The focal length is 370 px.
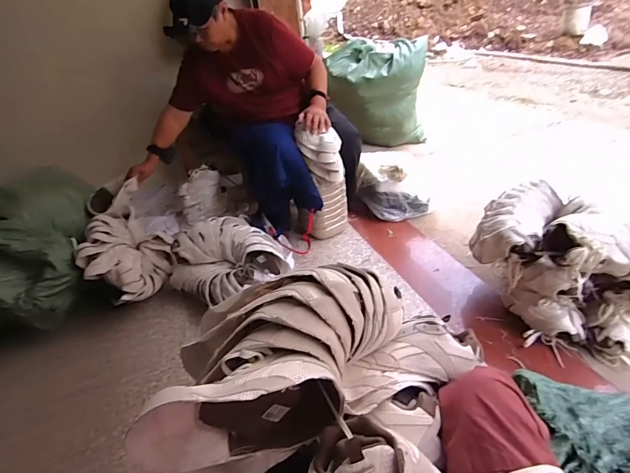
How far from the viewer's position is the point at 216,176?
5.614 feet

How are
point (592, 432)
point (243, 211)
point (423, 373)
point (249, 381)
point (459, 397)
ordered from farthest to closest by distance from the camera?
point (243, 211) → point (592, 432) → point (423, 373) → point (459, 397) → point (249, 381)

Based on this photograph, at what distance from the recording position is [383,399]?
0.49m

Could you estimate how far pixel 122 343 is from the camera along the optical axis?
1.19 m

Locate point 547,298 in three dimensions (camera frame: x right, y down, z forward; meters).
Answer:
(0.617, 0.166, 0.986)

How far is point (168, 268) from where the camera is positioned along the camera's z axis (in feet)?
4.57

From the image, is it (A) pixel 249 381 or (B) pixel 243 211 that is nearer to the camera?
(A) pixel 249 381

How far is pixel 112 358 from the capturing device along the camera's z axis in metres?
1.16

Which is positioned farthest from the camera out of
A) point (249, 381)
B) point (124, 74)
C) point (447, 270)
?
point (124, 74)

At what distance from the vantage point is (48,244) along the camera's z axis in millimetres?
1154

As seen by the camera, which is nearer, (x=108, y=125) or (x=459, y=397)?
(x=459, y=397)

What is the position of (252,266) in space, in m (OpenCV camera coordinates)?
(-0.212, 0.101, 1.269)

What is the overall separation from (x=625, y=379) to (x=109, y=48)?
9.118ft

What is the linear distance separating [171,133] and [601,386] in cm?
156.9

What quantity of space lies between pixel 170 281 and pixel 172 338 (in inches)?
8.24

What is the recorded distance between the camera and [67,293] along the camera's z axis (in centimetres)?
119.7

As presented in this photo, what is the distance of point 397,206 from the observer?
155.9cm

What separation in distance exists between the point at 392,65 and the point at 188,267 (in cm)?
154.7

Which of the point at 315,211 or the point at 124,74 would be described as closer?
the point at 315,211

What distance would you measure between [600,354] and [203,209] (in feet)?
4.95

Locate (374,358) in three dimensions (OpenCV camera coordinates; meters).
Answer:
(0.090, 0.183, 0.558)

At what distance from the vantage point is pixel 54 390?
3.549 feet

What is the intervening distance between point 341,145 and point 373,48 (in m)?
1.15
